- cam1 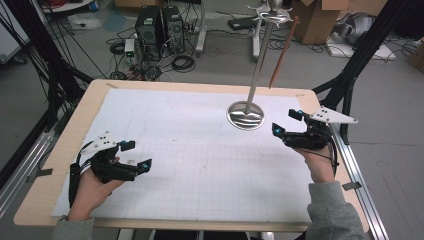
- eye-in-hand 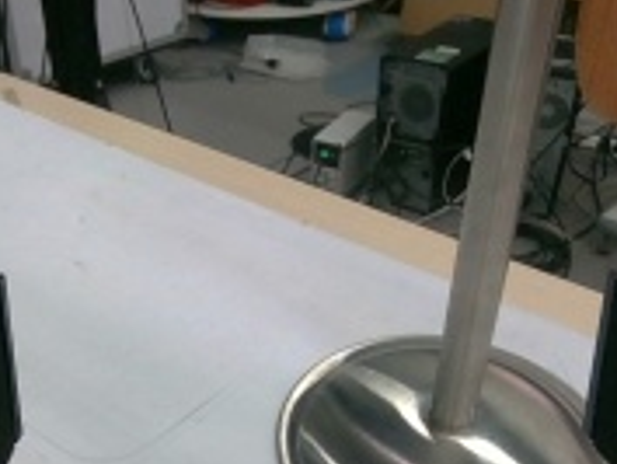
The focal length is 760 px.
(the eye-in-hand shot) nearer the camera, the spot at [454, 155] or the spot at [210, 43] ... spot at [454, 155]
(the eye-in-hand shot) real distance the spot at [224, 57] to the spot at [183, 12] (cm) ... 24
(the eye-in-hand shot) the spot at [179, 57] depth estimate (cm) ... 286
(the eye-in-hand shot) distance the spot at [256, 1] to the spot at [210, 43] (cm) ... 23
